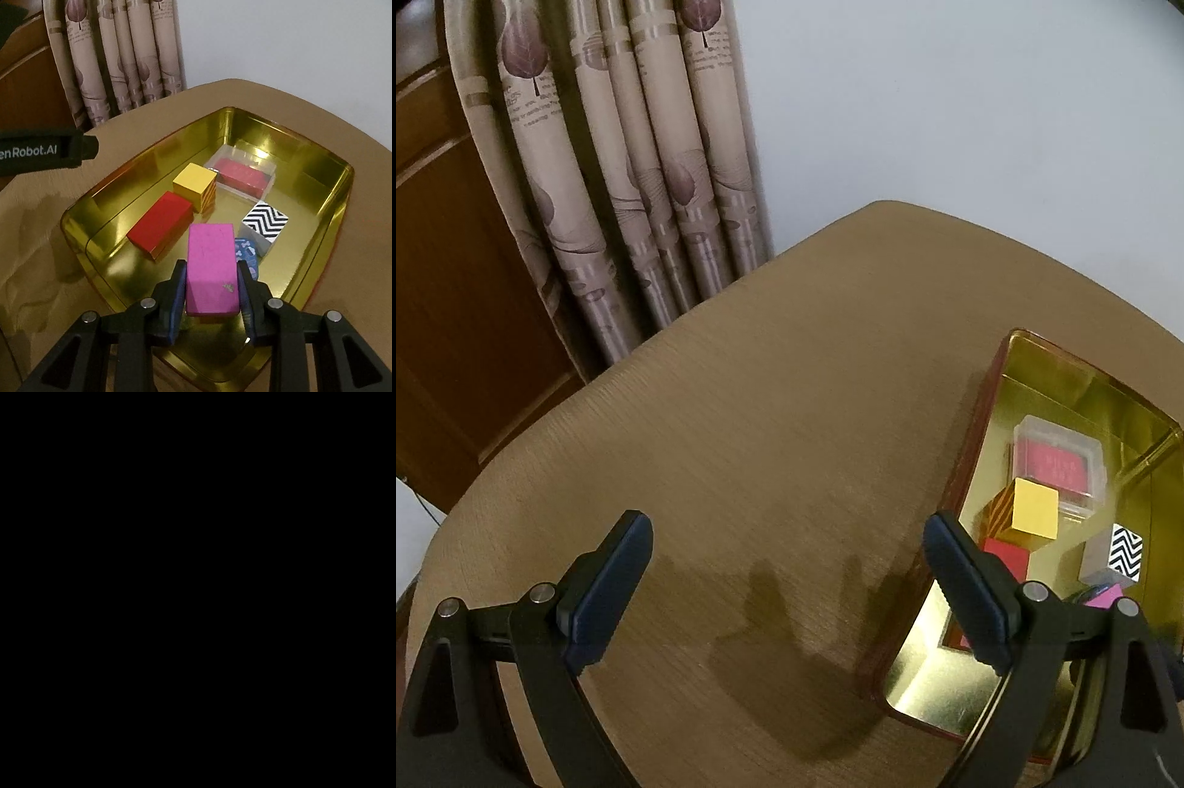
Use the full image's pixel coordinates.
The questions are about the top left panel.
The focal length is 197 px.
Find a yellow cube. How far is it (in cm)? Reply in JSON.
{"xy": [195, 186], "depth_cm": 17.8}
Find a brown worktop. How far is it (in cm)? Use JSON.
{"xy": [359, 170], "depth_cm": 23.8}
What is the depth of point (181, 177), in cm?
18.3
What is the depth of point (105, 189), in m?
0.17
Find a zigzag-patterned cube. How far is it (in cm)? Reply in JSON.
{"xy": [264, 223], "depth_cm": 15.0}
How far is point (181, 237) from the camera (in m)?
0.18
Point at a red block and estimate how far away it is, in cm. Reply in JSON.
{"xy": [159, 226], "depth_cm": 16.9}
